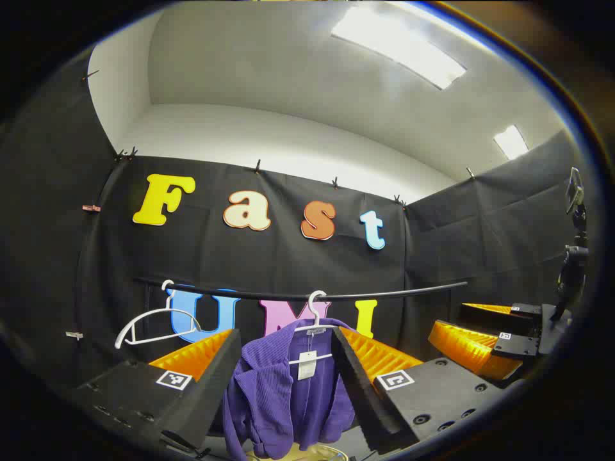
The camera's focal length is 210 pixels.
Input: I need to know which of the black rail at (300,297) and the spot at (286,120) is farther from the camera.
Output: spot at (286,120)
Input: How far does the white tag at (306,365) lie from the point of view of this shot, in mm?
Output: 358
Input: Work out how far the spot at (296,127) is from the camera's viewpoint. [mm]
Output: 2000
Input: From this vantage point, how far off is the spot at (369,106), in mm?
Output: 1777
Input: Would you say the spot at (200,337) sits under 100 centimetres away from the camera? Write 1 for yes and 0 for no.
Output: 1
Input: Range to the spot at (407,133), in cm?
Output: 200.2
